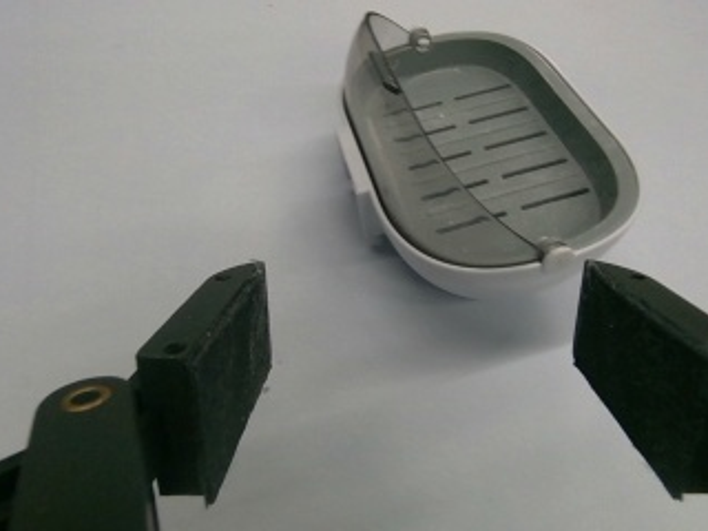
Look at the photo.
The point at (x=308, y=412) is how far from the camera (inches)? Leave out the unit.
5.8
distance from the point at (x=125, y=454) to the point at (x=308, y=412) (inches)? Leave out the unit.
3.7
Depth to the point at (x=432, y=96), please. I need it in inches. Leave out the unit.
8.1
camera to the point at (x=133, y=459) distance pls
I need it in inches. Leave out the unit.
2.1
